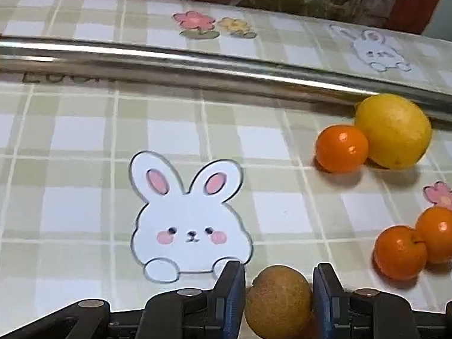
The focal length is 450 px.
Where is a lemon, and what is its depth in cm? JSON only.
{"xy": [396, 127], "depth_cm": 33.2}
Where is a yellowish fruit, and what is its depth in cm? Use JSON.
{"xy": [279, 295], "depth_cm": 14.5}
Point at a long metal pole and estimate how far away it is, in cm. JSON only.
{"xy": [153, 65], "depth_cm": 33.8}
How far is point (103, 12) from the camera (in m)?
0.410
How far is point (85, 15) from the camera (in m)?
0.399
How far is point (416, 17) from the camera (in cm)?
84.6
